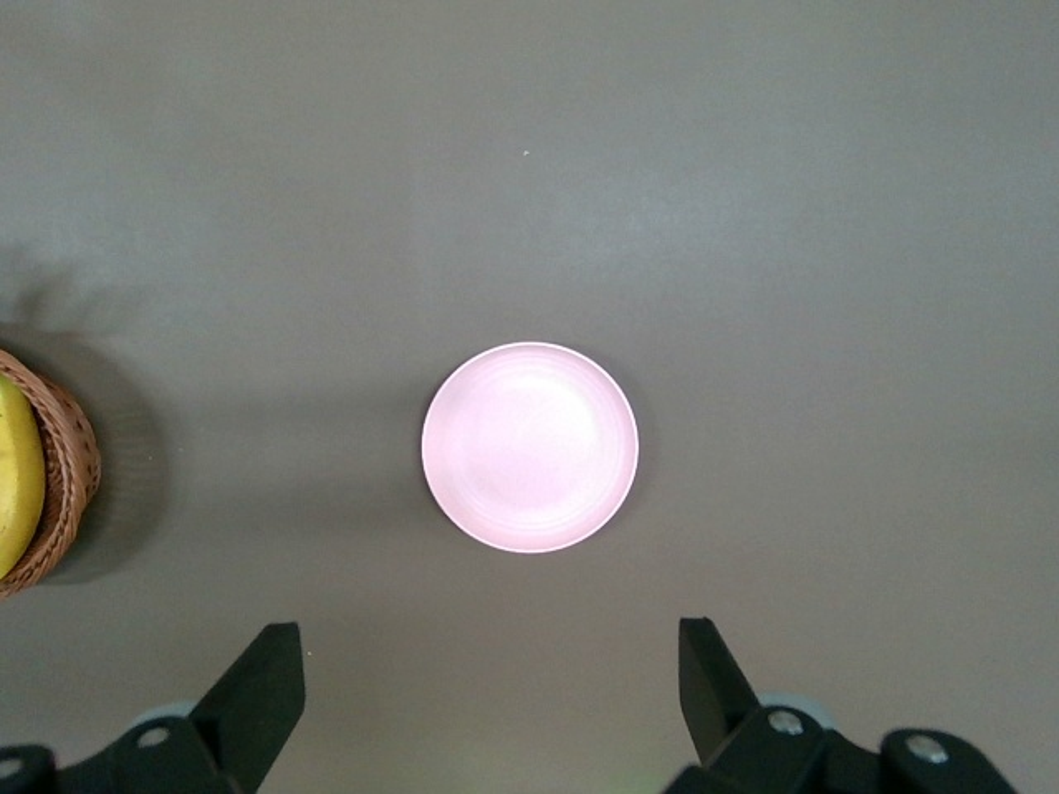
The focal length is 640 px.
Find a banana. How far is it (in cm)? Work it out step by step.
Position in the image: (20, 437)
Endpoints: (22, 392), (22, 554)
Size in pixels = 554 - 392 = 162 px
True size ~ 14.5 cm
Depth = focal length * true size / size in pixels = 640 * 14.5 / 162 = 57.3 cm
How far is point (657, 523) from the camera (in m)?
0.62
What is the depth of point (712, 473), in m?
0.61
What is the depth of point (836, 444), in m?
0.61
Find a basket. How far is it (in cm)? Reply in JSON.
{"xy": [68, 439], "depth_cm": 53.6}
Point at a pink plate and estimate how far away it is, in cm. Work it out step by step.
Position in the image: (531, 445)
Endpoints: (422, 447), (637, 447)
Size in pixels = 637 - 422 = 215 px
True size ~ 19.7 cm
Depth = focal length * true size / size in pixels = 640 * 19.7 / 215 = 58.6 cm
